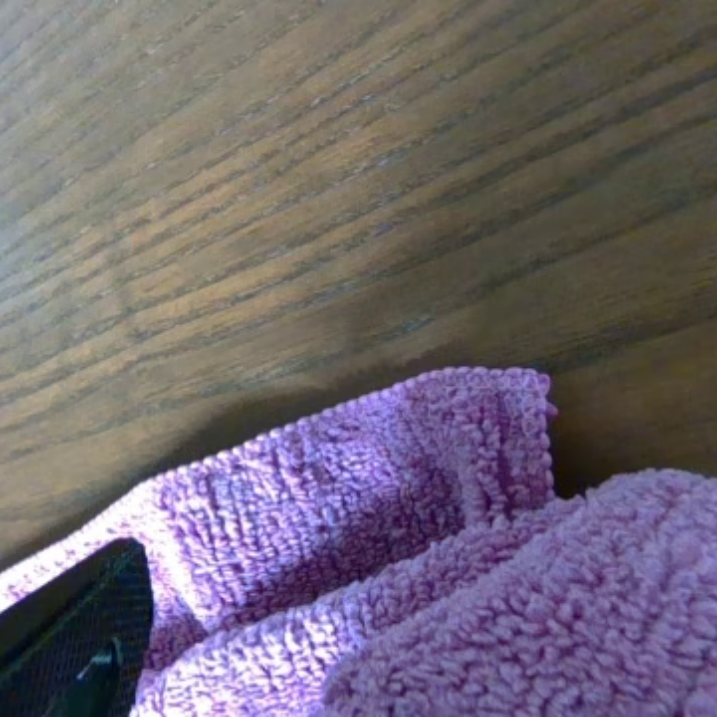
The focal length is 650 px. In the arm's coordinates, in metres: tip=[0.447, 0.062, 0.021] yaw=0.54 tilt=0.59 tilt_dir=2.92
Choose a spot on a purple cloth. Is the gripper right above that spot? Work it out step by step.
Purple cloth: at (385, 584)
Going straight down, the gripper lands at: (396, 566)
Error right in the image ≈ -0.002 m
Error up in the image ≈ -0.003 m
Image right, in the arm's axes = (cos(yaw), sin(yaw)) = (cos(0.54), sin(0.54)) = (0.858, 0.514)
Image up, in the arm's axes = (-sin(yaw), cos(yaw)) = (-0.514, 0.858)
Move = error right × image right + error up × image up = -0.002 × (0.858, 0.514) + (-0.003) × (-0.514, 0.858) = (0.000, -0.004) m
Target = tip + move = (0.447, 0.062) + (0.000, -0.004) = (0.447, 0.058) m
Distance to move = √(0.000² + (-0.004)²) = 0.004 m
Lined up (within 0.02 m)? 0.004 < 0.02, so yes
